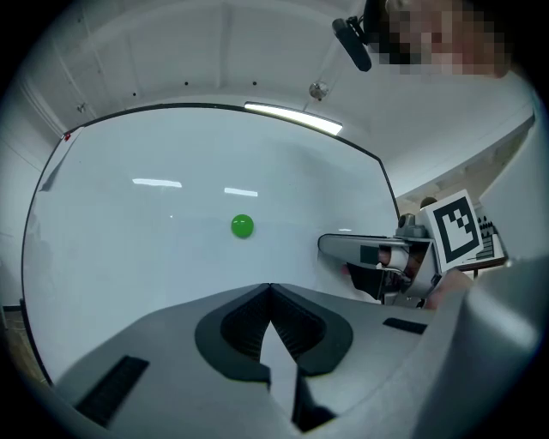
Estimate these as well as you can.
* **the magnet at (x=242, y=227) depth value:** 0.167 m
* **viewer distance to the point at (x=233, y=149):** 0.204 m
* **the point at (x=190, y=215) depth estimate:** 0.155 m
